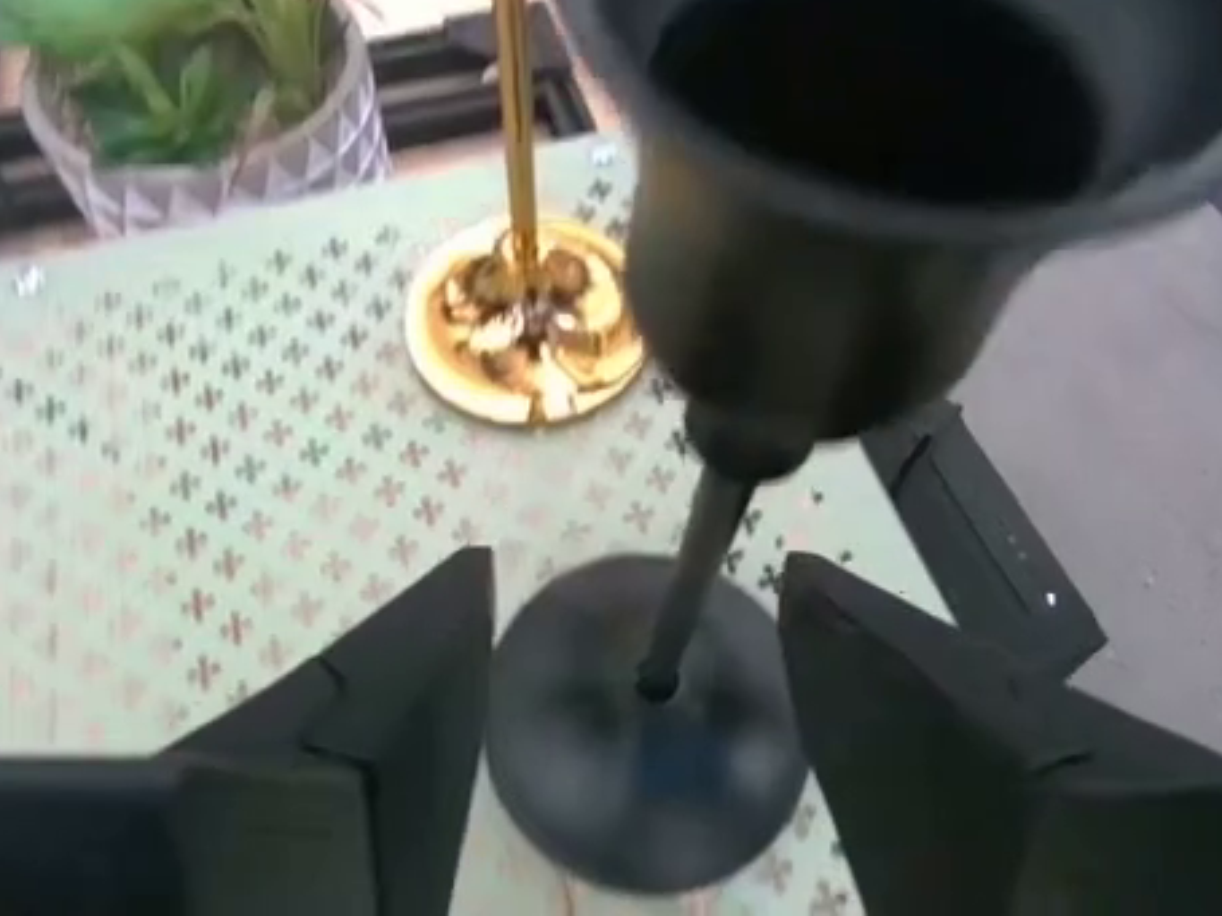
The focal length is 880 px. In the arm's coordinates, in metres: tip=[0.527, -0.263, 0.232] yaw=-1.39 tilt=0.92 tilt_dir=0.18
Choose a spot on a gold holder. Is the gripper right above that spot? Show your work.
Gold holder: at (522, 337)
Spot straight below the gripper: (613, 721)
Error right in the image ~ -0.020 m
Error up in the image ~ 0.093 m
Image right, in the arm's axes = (cos(yaw), sin(yaw)) = (cos(-1.39), sin(-1.39)) = (0.180, -0.984)
Image up, in the arm's axes = (-sin(yaw), cos(yaw)) = (0.984, 0.180)
Move = error right * image right + error up * image up = -0.020 * (0.180, -0.984) + 0.093 * (0.984, 0.180) = (0.088, 0.036) m
New position = tip + move = (0.527, -0.263) + (0.088, 0.036) = (0.615, -0.227) m
Length of the move = sqrt(0.088**2 + 0.036**2) = 0.095 m
Lined up (within 0.02 m)? 0.095 >= 0.02, so no
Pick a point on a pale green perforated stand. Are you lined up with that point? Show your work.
Pale green perforated stand: at (200, 474)
Spot straight below the gripper: (613, 721)
Error right in the image ~ -0.098 m
Error up in the image ~ 0.063 m
Image right, in the arm's axes = (cos(yaw), sin(yaw)) = (cos(-1.39), sin(-1.39)) = (0.180, -0.984)
Image up, in the arm's axes = (-sin(yaw), cos(yaw)) = (0.984, 0.180)
Move = error right * image right + error up * image up = -0.098 * (0.180, -0.984) + 0.063 * (0.984, 0.180) = (0.044, 0.108) m
New position = tip + move = (0.527, -0.263) + (0.044, 0.108) = (0.571, -0.155) m
Length of the move = sqrt(0.044**2 + 0.108**2) = 0.117 m
Lined up (within 0.02 m)? 0.117 >= 0.02, so no
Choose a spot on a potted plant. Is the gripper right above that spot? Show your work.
Potted plant: at (200, 92)
Spot straight below the gripper: (613, 721)
Error right in the image ~ -0.136 m
Error up in the image ~ 0.221 m
Image right, in the arm's axes = (cos(yaw), sin(yaw)) = (cos(-1.39), sin(-1.39)) = (0.180, -0.984)
Image up, in the arm's axes = (-sin(yaw), cos(yaw)) = (0.984, 0.180)
Move = error right * image right + error up * image up = -0.136 * (0.180, -0.984) + 0.221 * (0.984, 0.180) = (0.193, 0.174) m
New position = tip + move = (0.527, -0.263) + (0.193, 0.174) = (0.720, -0.089) m
Length of the move = sqrt(0.193**2 + 0.174**2) = 0.260 m
Lined up (within 0.02 m)? 0.260 >= 0.02, so no
